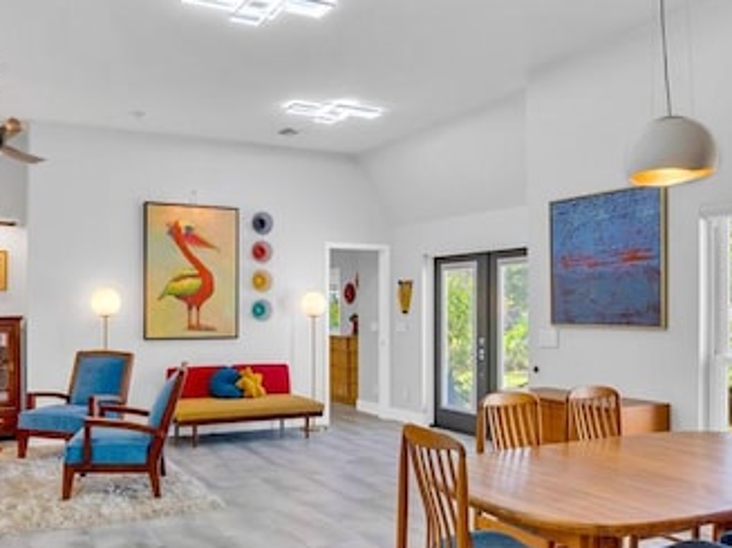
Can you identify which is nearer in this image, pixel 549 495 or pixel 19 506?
pixel 549 495

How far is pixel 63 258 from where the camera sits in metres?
6.52

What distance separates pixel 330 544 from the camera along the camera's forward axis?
3926mm

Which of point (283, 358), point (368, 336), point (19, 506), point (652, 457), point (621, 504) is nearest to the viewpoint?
point (621, 504)

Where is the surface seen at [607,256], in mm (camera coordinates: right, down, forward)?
(1656, -112, 5119)

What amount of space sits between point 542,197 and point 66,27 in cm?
375

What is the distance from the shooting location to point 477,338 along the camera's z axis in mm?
7821

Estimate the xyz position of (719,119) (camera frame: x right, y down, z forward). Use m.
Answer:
(2.08, -0.92, 4.54)

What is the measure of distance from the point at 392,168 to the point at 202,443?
3895mm

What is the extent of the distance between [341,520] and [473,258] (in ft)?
13.7

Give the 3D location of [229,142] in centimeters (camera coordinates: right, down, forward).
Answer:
(-160, -151, 762)

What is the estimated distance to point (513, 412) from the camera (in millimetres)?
3610

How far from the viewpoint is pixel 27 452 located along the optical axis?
584 cm

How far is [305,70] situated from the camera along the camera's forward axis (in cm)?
539

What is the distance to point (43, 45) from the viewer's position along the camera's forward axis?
4.58 meters

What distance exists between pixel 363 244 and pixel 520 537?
594cm

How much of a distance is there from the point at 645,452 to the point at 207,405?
455 centimetres

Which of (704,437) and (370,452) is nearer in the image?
(704,437)

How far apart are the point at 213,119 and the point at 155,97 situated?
901 mm

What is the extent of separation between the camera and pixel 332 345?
1001cm

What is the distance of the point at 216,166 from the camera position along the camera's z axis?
24.8 feet

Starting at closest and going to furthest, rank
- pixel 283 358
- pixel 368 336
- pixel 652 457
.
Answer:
pixel 652 457 < pixel 283 358 < pixel 368 336
